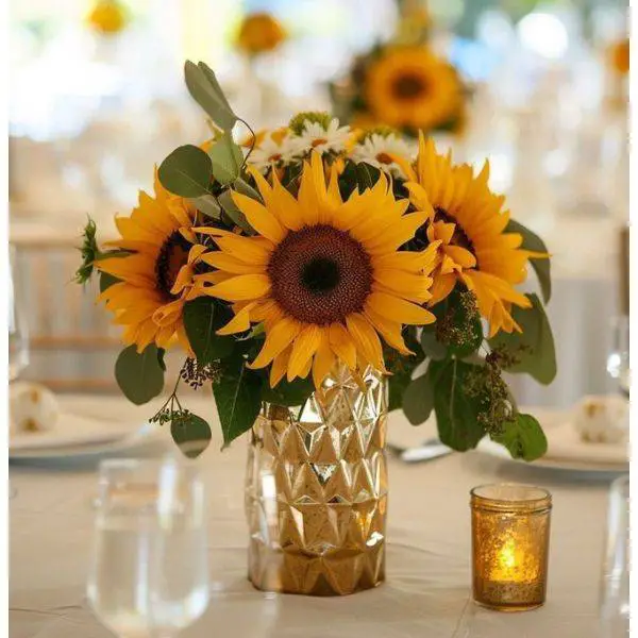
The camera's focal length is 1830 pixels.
| width of the gold faceted vase near (x=320, y=489) | 0.08 meters |
| longer object the mercury glass votive near (x=509, y=546) vs the gold faceted vase near (x=320, y=489) | the gold faceted vase |
| width (the mercury glass votive near (x=509, y=546)) | 0.04 meters |
| real length of the sunflower bouquet near (x=324, y=279) | 0.27 meters |
| depth reading for the white plate near (x=94, y=448) | 1.43 meters |
| lens-to-blurred glassware near (x=616, y=564) distance | 0.99 meters |
